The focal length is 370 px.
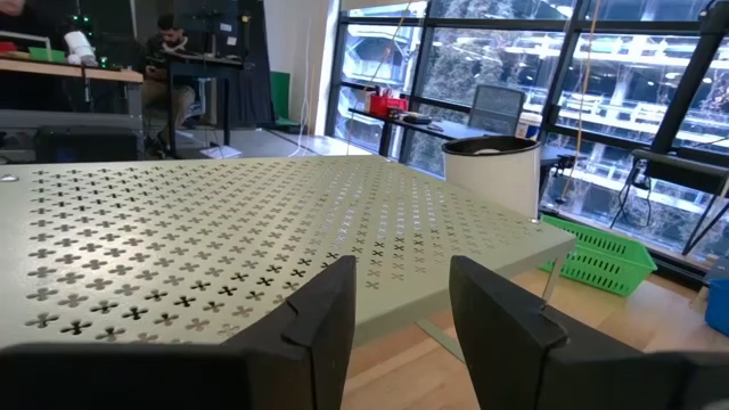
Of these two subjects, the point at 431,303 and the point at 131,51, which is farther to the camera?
the point at 131,51

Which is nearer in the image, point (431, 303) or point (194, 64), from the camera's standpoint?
point (431, 303)

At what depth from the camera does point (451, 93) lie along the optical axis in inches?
148.44

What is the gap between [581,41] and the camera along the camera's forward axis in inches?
116.67

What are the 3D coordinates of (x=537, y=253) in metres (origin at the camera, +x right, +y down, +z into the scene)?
(0.106, 0.028, 0.231)

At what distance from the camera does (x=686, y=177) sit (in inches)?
37.64

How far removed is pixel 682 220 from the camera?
100.12 inches

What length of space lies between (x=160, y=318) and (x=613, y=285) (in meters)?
0.577

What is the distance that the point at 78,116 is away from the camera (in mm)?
2282

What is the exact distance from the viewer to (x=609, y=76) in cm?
283.2

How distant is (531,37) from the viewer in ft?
10.488

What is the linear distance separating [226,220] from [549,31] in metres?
3.633

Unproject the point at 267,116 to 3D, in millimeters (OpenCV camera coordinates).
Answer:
(-1359, -1238, 4964)

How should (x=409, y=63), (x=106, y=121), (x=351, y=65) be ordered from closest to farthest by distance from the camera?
(x=106, y=121) < (x=409, y=63) < (x=351, y=65)

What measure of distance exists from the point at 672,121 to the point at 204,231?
1288 mm

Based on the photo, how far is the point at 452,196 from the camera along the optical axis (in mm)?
315

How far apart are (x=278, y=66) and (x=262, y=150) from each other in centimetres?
189.2
